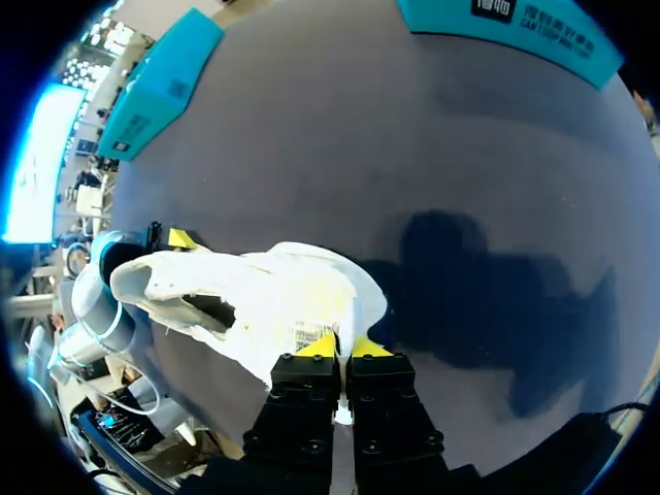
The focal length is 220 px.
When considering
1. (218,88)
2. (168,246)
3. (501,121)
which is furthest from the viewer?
(218,88)

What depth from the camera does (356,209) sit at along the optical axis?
7.08 inches

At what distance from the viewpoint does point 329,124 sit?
185 mm

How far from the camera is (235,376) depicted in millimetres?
228

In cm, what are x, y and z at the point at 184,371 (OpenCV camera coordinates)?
(-29.5, 21.7, 27.3)

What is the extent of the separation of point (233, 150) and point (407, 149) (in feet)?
0.66

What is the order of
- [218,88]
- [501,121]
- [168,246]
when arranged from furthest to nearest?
[218,88] → [168,246] → [501,121]

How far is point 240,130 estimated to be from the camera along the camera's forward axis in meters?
0.22

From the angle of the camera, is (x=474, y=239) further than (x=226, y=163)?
No

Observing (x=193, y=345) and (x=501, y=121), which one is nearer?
(x=501, y=121)

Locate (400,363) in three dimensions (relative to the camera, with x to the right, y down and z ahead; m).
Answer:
(0.024, 0.046, 0.081)

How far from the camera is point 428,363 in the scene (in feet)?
0.54

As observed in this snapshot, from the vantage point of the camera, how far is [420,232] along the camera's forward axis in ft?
0.54

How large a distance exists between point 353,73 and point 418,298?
0.24 m

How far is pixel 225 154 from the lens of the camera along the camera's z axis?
22.4 cm

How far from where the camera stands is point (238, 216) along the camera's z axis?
8.49 inches

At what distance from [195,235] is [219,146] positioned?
0.12 metres

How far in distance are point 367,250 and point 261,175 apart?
136 mm

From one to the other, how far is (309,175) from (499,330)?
0.729ft

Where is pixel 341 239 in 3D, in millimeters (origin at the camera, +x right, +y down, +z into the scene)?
(-2, -12, 184)

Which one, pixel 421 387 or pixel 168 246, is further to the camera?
pixel 168 246

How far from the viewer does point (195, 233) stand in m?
0.24

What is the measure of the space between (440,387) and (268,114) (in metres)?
0.34
